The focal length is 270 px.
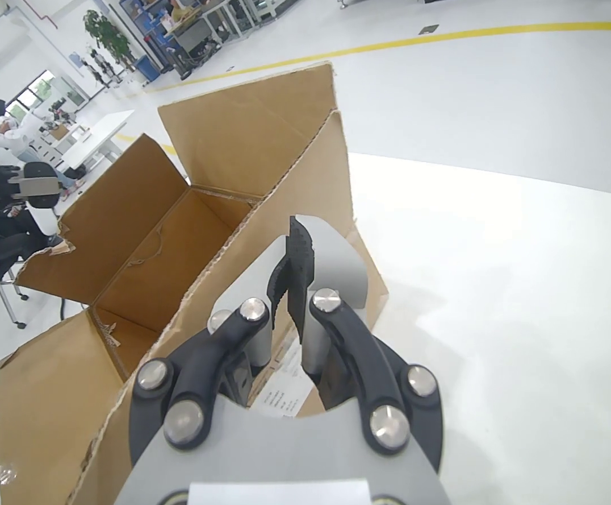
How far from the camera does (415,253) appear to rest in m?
0.372

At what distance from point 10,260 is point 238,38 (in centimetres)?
452.1

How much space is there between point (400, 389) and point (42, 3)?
7.982 m

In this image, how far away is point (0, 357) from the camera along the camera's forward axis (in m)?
1.922

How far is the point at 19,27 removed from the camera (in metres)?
4.066

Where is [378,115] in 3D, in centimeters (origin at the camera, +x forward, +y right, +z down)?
(159.8, 42.7, -82.0)

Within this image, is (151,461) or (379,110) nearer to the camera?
(151,461)

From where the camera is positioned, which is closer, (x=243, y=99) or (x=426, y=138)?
(x=243, y=99)

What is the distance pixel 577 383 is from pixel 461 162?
1.154 metres

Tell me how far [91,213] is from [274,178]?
231mm

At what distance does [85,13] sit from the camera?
4417mm

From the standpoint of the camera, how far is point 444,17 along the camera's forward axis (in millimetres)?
1892

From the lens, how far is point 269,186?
0.294m

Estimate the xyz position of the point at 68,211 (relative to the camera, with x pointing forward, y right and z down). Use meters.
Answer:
(0.288, -0.273, -0.046)

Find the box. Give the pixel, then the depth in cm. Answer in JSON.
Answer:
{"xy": [167, 232], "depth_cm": 41.5}

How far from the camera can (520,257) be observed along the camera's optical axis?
312 millimetres

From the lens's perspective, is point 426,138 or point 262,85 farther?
point 426,138

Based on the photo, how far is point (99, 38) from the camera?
4.443 m
